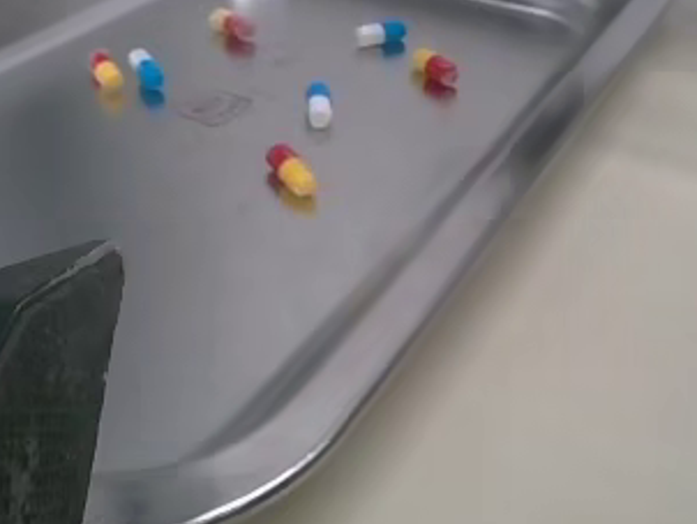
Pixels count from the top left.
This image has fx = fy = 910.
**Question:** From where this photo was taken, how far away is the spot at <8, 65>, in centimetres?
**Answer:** Maybe 29.8 cm.

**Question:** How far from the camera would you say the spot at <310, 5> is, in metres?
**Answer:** 0.345 m, roughly.

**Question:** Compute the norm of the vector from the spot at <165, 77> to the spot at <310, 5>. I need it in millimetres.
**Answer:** ~78 mm

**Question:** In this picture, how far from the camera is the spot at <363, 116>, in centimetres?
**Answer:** Around 27.8 cm.

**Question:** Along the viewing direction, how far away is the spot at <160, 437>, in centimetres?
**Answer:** Roughly 17.5 cm.

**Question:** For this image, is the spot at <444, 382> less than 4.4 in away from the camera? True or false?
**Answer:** False.

